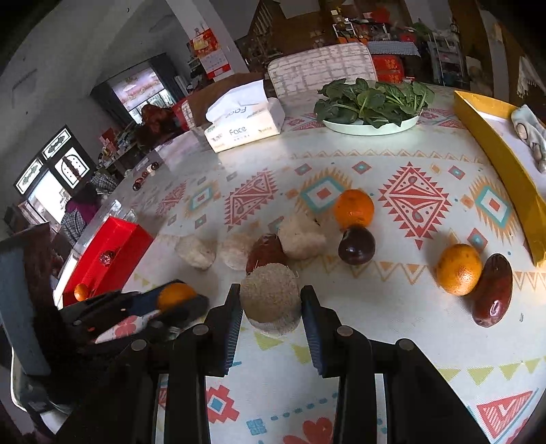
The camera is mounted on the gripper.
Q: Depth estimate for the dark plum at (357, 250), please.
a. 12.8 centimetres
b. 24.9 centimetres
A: a
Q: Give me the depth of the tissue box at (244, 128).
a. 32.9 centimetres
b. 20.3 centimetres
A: a
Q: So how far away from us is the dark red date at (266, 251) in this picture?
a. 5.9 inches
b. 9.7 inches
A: a
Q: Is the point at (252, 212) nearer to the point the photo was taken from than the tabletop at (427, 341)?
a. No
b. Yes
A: a
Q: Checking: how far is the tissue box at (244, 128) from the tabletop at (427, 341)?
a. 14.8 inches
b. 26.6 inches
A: a
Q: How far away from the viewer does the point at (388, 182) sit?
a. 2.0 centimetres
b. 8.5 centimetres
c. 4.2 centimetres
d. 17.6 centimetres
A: d
